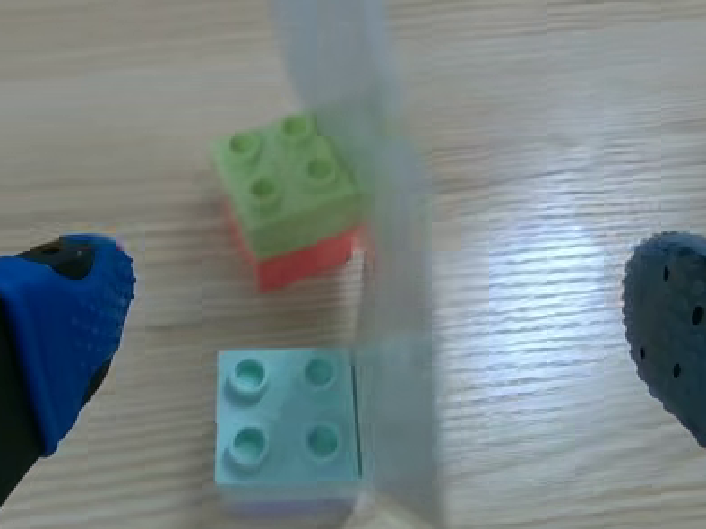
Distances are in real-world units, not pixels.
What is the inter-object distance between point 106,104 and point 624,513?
231 millimetres

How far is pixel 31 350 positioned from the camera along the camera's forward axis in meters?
0.089

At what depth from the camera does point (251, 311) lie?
233 mm

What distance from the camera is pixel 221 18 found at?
0.967 feet

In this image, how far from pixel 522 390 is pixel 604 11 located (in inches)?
6.76

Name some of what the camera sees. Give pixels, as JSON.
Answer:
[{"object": "mint brick", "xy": [285, 416]}, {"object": "green-on-red brick", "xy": [285, 196]}, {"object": "laminated card", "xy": [362, 151]}]

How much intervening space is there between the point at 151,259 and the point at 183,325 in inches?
1.15

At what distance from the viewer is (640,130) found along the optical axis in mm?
265

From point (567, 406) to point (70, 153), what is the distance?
19.8 centimetres

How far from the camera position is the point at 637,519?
0.202 m

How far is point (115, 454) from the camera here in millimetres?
211

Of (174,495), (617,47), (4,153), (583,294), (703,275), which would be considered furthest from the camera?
(617,47)

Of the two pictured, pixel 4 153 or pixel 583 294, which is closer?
pixel 583 294

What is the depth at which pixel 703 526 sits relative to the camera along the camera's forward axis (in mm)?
201

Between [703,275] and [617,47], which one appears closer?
[703,275]

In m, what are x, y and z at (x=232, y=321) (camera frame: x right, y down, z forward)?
(-0.040, 0.019, 0.230)

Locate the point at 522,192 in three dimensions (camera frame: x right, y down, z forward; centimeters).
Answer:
(6.0, -2.6, 25.3)

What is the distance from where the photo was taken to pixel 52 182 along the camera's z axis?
257 mm
